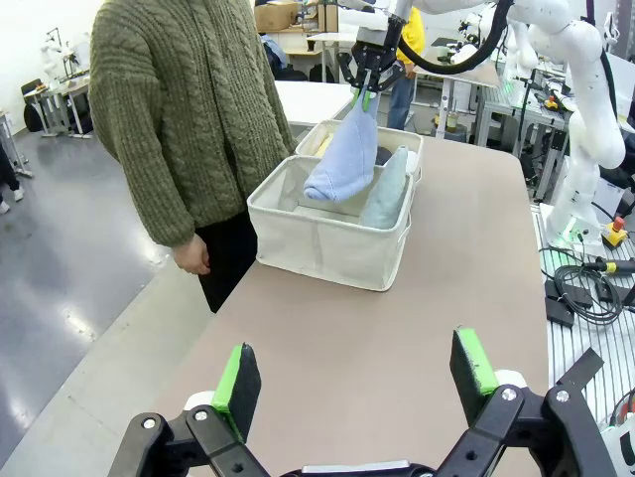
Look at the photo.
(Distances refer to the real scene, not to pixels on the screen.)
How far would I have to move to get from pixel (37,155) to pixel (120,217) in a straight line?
261 centimetres
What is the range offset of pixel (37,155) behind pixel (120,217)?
Around 116 centimetres, I think.
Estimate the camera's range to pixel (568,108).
It's 189 centimetres away.
